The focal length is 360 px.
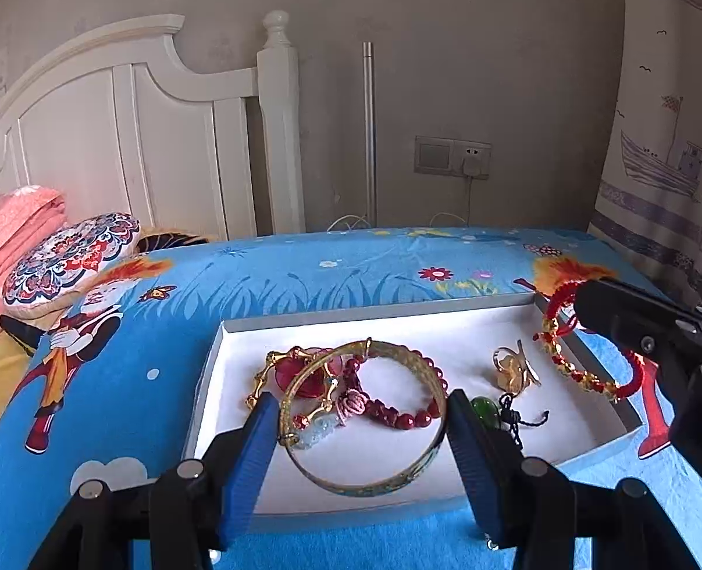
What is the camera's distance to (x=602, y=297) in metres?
0.105

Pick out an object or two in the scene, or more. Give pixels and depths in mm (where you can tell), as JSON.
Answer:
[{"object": "white tray", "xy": [225, 370], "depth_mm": 268}, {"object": "gold bangle", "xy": [364, 487]}, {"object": "gold ring", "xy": [513, 370]}, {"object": "red bead bracelet", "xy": [405, 411]}, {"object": "dark cord", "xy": [487, 411]}, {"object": "gold link bracelet", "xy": [271, 376]}]

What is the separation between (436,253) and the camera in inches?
18.20

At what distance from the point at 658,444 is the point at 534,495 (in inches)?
9.60

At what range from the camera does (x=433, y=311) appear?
0.309 m

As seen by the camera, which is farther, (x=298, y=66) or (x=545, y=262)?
(x=298, y=66)

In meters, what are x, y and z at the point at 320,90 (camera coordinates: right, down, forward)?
(-0.073, -0.449, 0.741)

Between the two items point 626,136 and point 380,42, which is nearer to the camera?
point 626,136

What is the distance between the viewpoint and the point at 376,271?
0.421 metres

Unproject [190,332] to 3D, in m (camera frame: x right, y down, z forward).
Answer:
(-0.159, 0.045, 0.328)

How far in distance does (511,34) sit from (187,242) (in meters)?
0.886

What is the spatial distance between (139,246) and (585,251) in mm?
943

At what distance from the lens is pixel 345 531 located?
0.546 feet

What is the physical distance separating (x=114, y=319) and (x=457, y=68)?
0.796m

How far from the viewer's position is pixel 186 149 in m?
0.793

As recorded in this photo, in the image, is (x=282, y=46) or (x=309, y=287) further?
(x=282, y=46)

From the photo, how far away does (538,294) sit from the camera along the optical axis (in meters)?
0.309

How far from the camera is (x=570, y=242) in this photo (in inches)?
20.09
